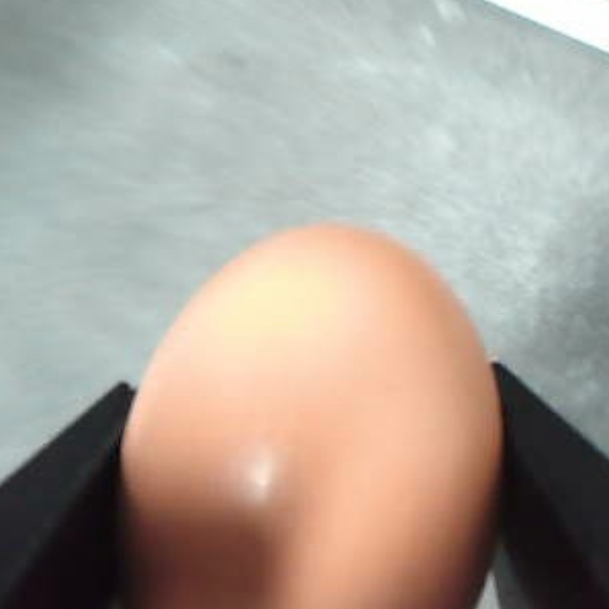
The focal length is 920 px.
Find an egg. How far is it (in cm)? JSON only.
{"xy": [313, 444], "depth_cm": 8.6}
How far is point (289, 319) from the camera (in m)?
0.094
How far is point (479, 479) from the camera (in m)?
0.092
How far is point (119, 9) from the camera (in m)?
0.311
